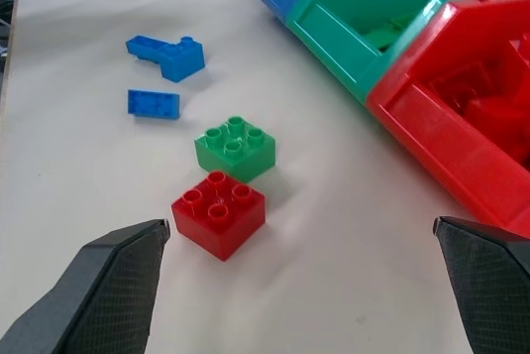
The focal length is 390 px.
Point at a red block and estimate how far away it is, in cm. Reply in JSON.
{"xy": [217, 213], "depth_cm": 17.2}
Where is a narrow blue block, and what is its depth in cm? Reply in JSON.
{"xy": [145, 104], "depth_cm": 24.6}
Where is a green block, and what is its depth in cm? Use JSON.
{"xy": [237, 149], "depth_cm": 20.0}
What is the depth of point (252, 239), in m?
0.187
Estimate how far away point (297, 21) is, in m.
0.280
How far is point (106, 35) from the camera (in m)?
0.333
